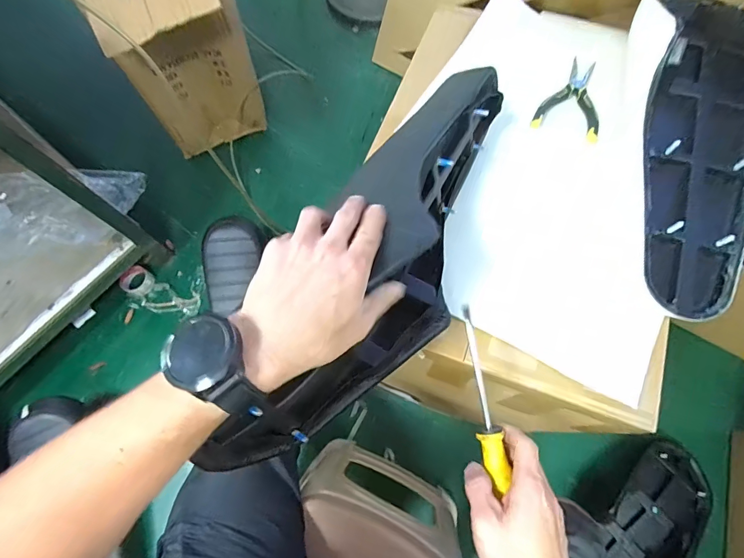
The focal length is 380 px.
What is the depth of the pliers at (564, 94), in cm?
58.7
